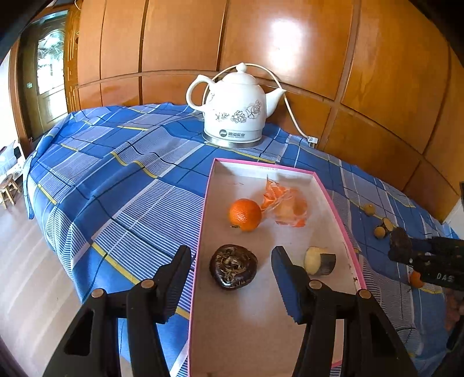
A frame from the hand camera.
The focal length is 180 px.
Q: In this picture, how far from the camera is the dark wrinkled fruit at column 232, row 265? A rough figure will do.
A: 16 centimeters
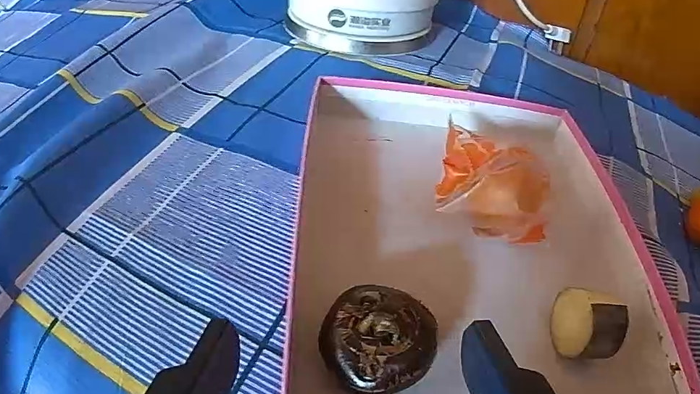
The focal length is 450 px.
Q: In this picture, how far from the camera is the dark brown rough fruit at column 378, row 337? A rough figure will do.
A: 16 centimeters
